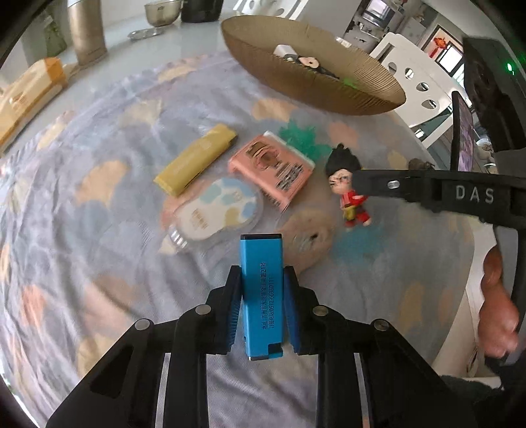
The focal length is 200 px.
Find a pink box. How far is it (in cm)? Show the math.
Pixel: (271, 169)
Endpoints: (245, 146), (300, 189)
Span in pixels = sqrt((300 - 245)^2 + (189 - 146)^2) = 70 px
Physical span ≈ 5.5 cm
Depth = focal length * physical span / span in pixels = 200 * 5.5 / 70 = 15.7 cm
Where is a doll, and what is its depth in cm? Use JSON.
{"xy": [343, 179], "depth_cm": 14.0}
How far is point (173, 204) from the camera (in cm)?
14.2
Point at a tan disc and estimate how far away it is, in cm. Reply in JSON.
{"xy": [305, 233], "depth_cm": 14.5}
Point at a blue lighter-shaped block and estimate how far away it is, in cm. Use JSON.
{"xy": [261, 289], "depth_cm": 11.1}
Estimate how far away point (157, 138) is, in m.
0.159
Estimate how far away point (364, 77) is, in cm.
24.6
